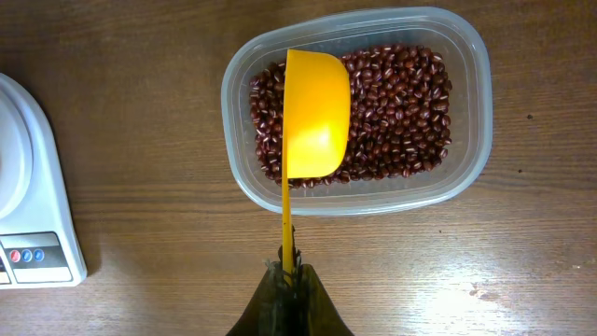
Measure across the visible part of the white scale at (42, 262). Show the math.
Actual span: about 17.5 cm
Edge pixels: (43, 113), (43, 286)
Span in the image = 286 - 113 = 173 px
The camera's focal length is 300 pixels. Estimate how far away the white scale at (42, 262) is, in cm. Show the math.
Distance = focal length * actual span / span in the image = 300 * 17.5 / 173 = 30.3 cm
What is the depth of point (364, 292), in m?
0.274
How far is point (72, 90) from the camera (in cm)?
28.7
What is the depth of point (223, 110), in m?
0.193
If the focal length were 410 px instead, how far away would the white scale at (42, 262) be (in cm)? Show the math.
Distance = focal length * actual span / span in the image = 410 * 17.5 / 173 = 41.5 cm
